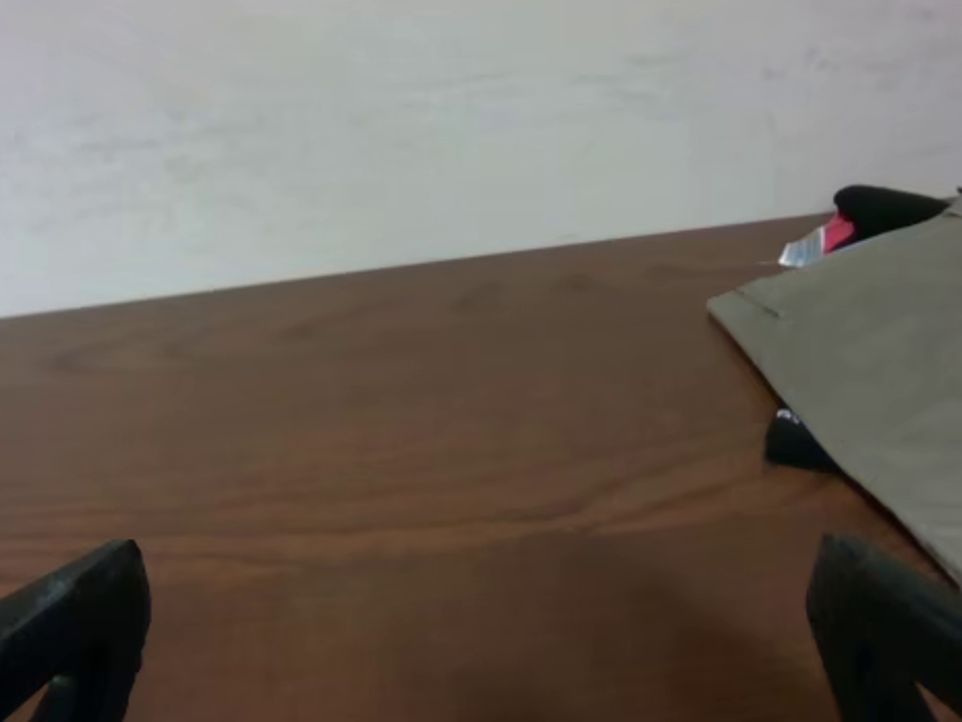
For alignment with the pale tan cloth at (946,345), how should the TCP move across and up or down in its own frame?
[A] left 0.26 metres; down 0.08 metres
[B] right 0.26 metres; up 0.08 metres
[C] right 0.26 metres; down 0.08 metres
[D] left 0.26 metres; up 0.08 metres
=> C
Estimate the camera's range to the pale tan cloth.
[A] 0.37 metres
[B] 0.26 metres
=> A
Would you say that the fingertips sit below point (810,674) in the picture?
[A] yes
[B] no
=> B
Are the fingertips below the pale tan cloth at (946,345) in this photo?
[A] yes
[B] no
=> A
